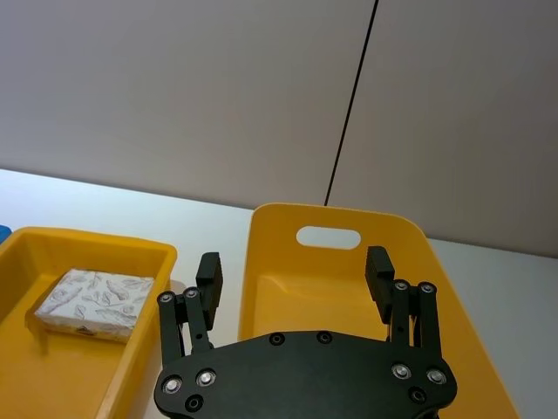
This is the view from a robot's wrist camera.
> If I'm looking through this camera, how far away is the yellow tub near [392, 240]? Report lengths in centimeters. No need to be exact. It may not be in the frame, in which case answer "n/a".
42 cm
